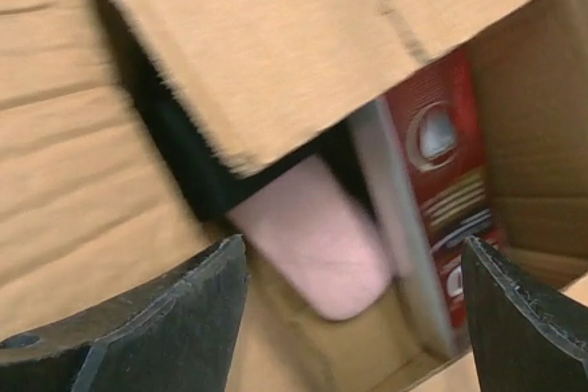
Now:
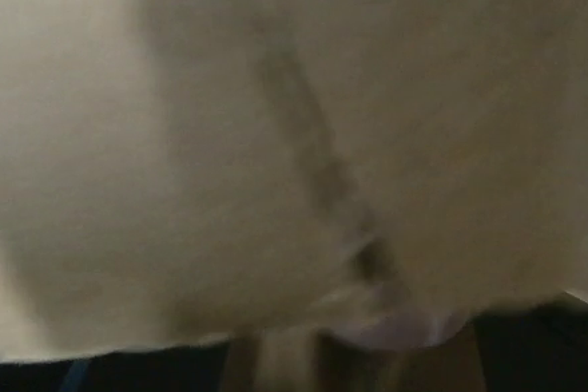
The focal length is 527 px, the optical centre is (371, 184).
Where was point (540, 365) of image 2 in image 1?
on the gripper
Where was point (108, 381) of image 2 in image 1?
on the gripper
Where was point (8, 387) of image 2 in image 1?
on the gripper
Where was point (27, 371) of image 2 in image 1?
on the gripper
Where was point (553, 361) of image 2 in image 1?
on the gripper
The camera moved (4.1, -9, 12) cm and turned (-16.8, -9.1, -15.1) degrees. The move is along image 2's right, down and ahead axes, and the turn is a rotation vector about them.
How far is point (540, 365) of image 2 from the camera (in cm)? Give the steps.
Same point in image 1: it moves with the camera, so can't triangulate
Depth ≈ 8.4 cm
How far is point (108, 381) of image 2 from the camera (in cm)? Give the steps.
Same point in image 1: it moves with the camera, so can't triangulate
Depth ≈ 7.5 cm
